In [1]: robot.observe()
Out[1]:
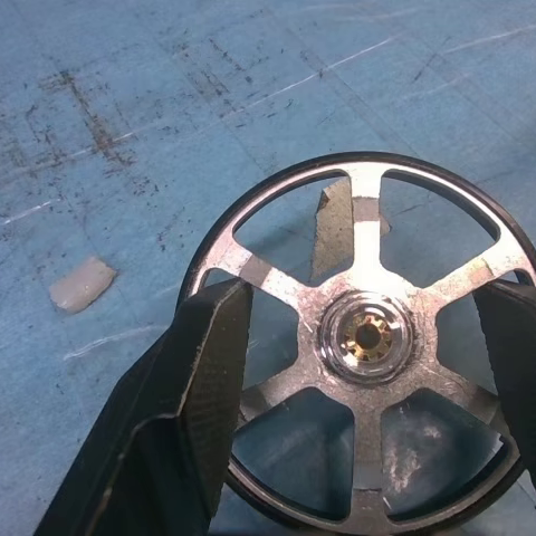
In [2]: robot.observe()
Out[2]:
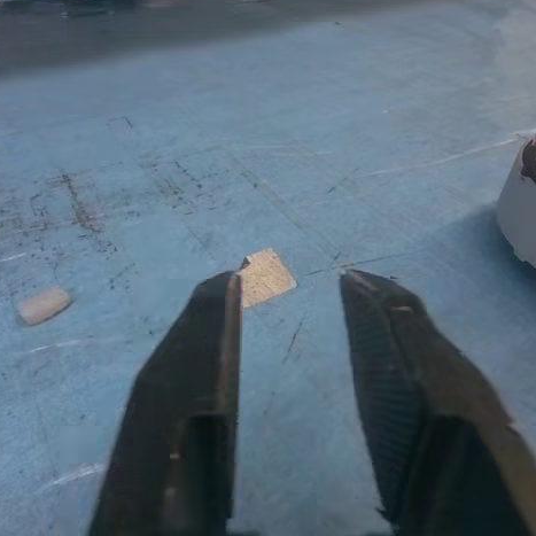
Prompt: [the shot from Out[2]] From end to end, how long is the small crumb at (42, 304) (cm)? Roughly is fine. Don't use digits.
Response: Two centimetres.

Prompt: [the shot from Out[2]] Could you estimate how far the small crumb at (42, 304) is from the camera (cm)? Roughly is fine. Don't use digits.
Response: Sixteen centimetres.

